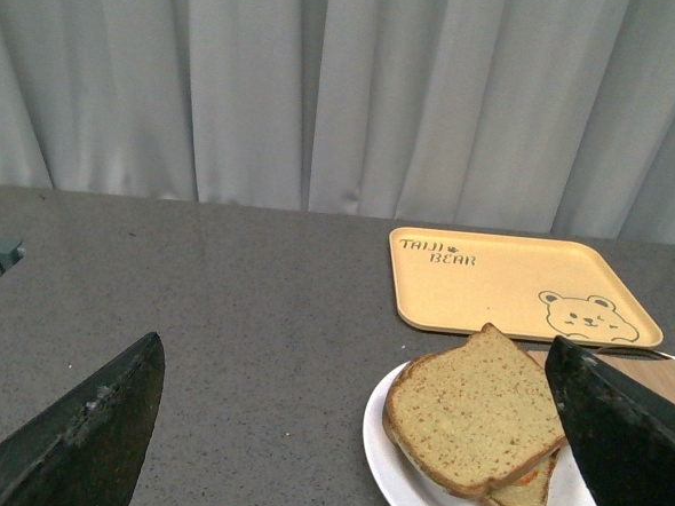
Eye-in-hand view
(1) How far should the hand move laterally to line up with the plate near 420,503?
1) left 2.8in
2) right 2.8in
Solution: 2) right 2.8in
(2) Which one, up or down in the camera frame, makes the tool point straight at the plate near 420,503?
1) up
2) down
Solution: 2) down
(3) Forward gap along the tool axis between gripper tips and the plate near 420,503?
1) 12.9in
2) 4.7in
3) 7.8in
4) 21.3in
Solution: 2) 4.7in
